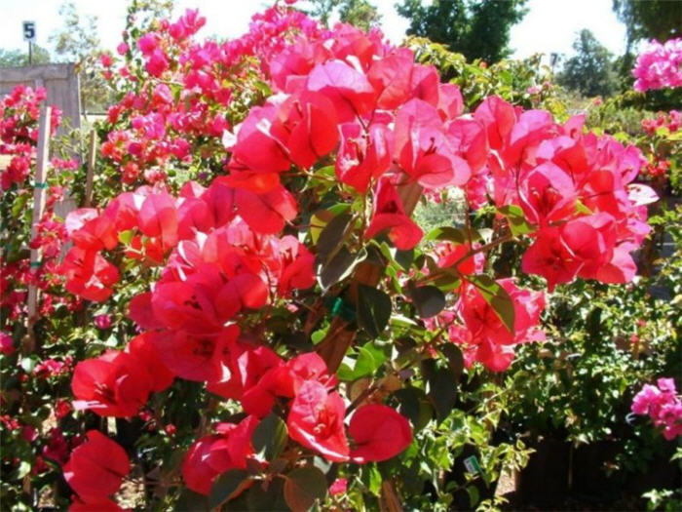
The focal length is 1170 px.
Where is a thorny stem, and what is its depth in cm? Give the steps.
Location: (470, 255)
Opposite edges: (420, 283), (511, 234)
Size in the image = sqrt((511 - 420)^2 + (283 - 234)^2) = 103 px
Actual size: about 8.6 cm
Distance from the camera = focal length * actual size / size in the image = 1170 * 8.6 / 103 = 97.7 cm
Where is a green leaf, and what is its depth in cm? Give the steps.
Location: (439, 387)
Opposite edges: (432, 359), (447, 415)
Size in the image = sqrt((447 - 432)^2 + (415 - 359)^2) = 58 px
Actual size: about 4.9 cm
Distance from the camera = focal length * actual size / size in the image = 1170 * 4.9 / 58 = 98.8 cm
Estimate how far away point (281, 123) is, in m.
0.915
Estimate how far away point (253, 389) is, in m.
0.897
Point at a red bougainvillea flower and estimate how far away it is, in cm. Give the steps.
Location: (577, 251)
Opposite edges: (521, 260), (630, 246)
Size in the image = sqrt((630 - 521)^2 + (260 - 246)^2) = 110 px
Actual size: about 8.7 cm
Distance from the camera = focal length * actual size / size in the image = 1170 * 8.7 / 110 = 92.5 cm
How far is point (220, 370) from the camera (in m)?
0.913
